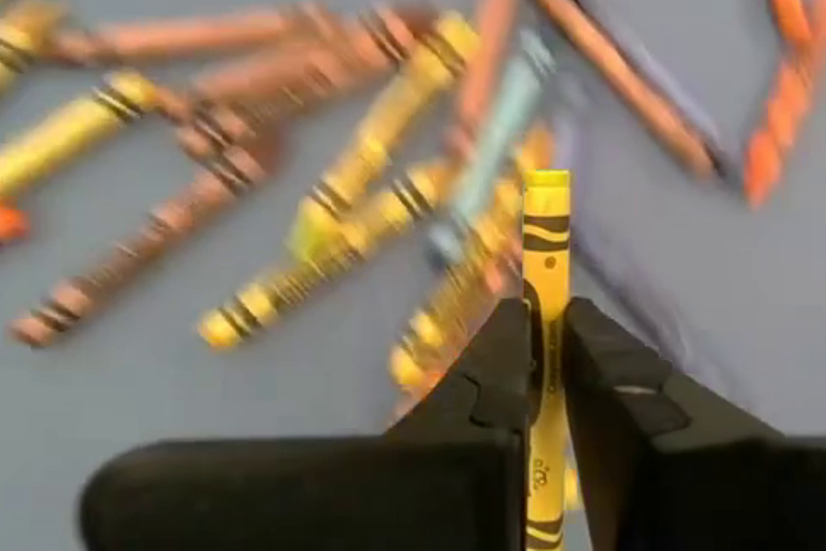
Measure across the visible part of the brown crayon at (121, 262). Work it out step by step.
Real span ≈ 9.0 cm
Edge pixels: (22, 342), (277, 139)
Span in the image = √((277 − 22)² + (342 − 139)²) = 326 px
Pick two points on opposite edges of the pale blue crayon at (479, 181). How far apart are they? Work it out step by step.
Real span ≈ 8.1 cm
Edge pixels: (443, 261), (542, 42)
Span in the image = √((542 − 443)² + (261 − 42)²) = 240 px
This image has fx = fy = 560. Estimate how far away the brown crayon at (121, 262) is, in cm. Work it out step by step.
Depth = focal length × real span ÷ span in the image = 560 × 9.0 ÷ 326 = 15.5 cm
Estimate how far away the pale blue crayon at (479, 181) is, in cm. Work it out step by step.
Depth = focal length × real span ÷ span in the image = 560 × 8.1 ÷ 240 = 18.9 cm
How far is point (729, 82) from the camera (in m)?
0.197
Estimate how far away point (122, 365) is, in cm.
16.0
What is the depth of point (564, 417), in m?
0.103
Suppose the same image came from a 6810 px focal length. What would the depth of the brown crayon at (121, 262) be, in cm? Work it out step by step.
Depth = focal length × real span ÷ span in the image = 6810 × 9.0 ÷ 326 = 188.0 cm
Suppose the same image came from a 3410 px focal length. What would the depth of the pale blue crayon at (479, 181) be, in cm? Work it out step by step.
Depth = focal length × real span ÷ span in the image = 3410 × 8.1 ÷ 240 = 115.1 cm
